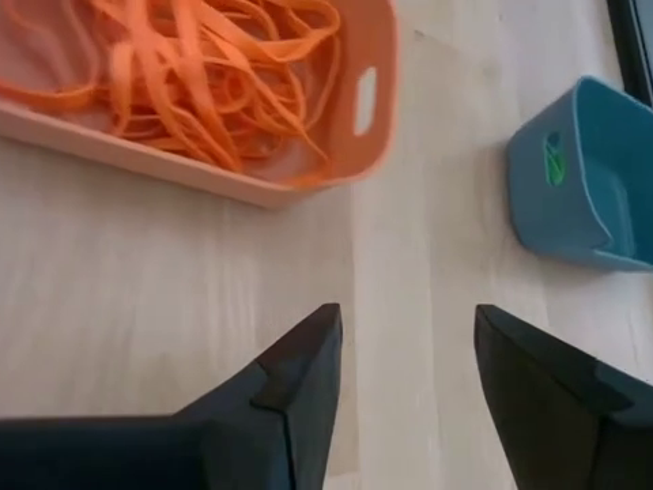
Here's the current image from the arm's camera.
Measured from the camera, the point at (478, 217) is 261 millimeters away.
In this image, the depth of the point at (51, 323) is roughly 155 millimeters.
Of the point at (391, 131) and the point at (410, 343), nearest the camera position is the point at (391, 131).
